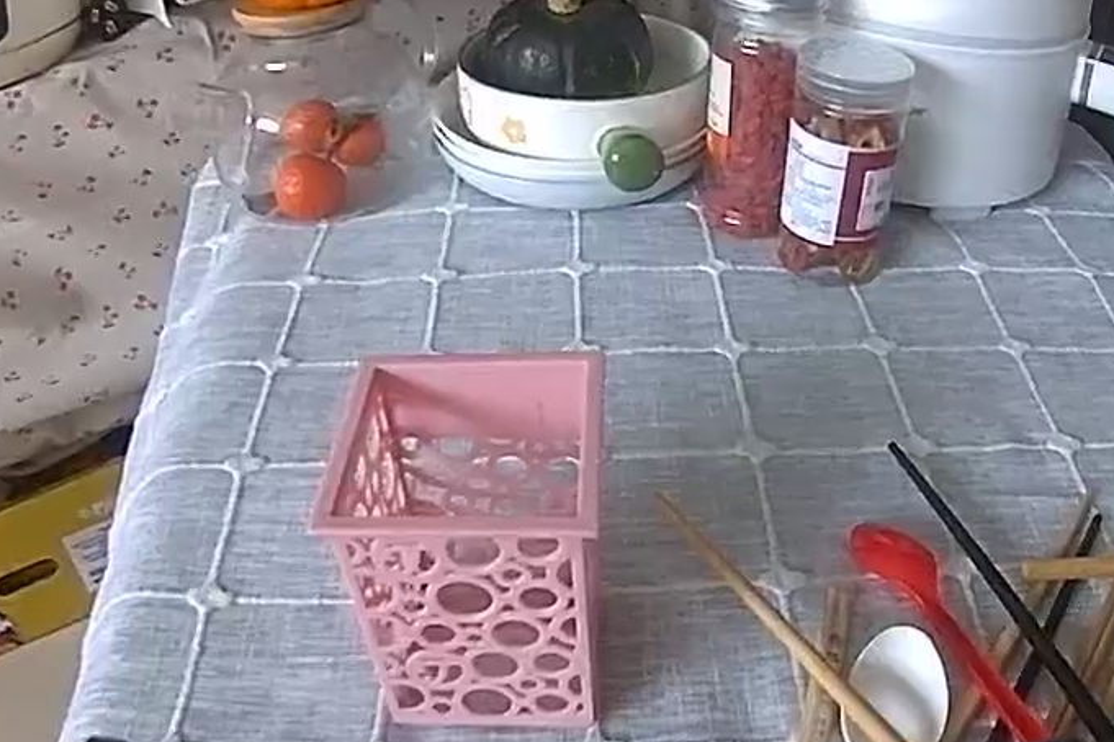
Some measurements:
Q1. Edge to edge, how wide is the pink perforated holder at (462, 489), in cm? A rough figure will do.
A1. 7 cm

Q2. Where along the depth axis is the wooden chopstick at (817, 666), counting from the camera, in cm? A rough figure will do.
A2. 32 cm

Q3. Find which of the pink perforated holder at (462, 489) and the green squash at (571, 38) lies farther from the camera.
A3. the green squash

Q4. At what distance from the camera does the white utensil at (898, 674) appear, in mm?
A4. 324 mm

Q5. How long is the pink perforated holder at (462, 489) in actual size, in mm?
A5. 118 mm

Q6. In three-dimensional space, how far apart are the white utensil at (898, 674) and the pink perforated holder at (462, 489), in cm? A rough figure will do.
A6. 16 cm

